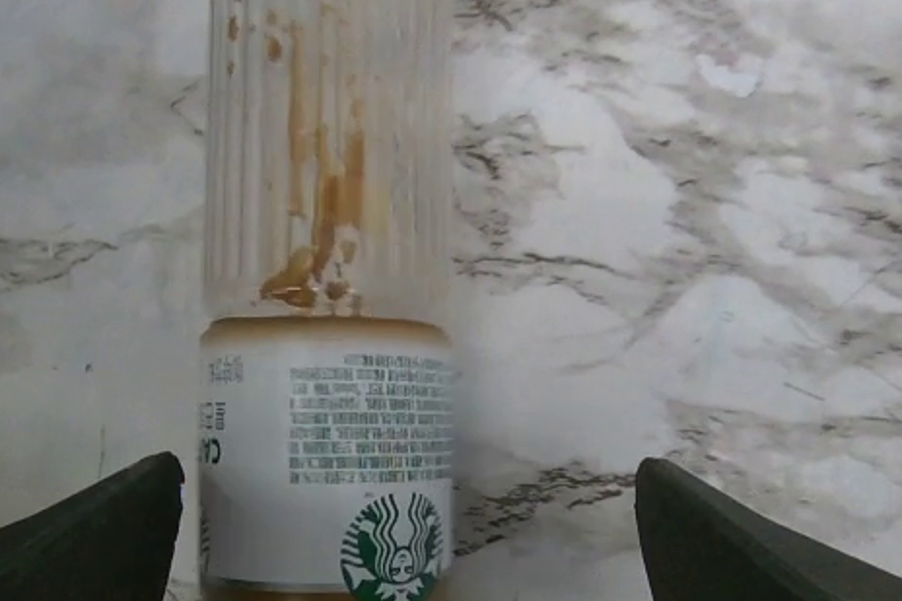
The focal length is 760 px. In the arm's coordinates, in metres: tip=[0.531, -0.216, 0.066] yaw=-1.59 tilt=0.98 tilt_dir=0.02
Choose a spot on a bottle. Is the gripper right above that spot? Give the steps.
Bottle: at (325, 461)
Going straight down, the gripper lands at: (407, 475)
Offset right in the picture ≈ -0.014 m
Offset up in the picture ≈ 0.003 m
Picture right, in the arm's axes = (cos(yaw), sin(yaw)) = (cos(-1.59), sin(-1.59)) = (-0.019, -1.000)
Picture up, in the arm's axes = (-sin(yaw), cos(yaw)) = (1.000, -0.019)
Move = offset right × picture right + offset up × picture up = -0.014 × (-0.019, -1.000) + 0.003 × (1.000, -0.019) = (0.003, 0.014) m
New position = tip + move = (0.531, -0.216) + (0.003, 0.014) = (0.534, -0.202) m
Length of the move = √(0.003² + 0.014²) = 0.014 m
Lined up (within 0.02 m)? 0.014 < 0.02, so yes
